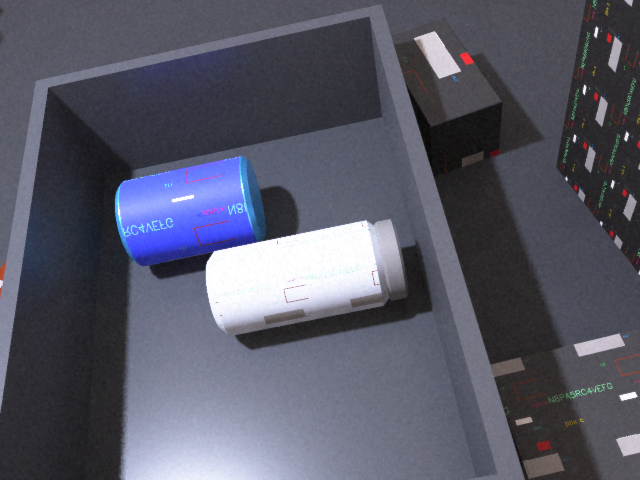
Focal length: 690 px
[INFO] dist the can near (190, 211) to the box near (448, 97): 23.2 cm.
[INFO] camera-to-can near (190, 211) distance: 54.7 cm.
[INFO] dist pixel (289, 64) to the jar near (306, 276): 20.3 cm.
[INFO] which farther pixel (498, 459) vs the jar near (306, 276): The jar near (306, 276).
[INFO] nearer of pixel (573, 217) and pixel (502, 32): Pixel (573, 217).
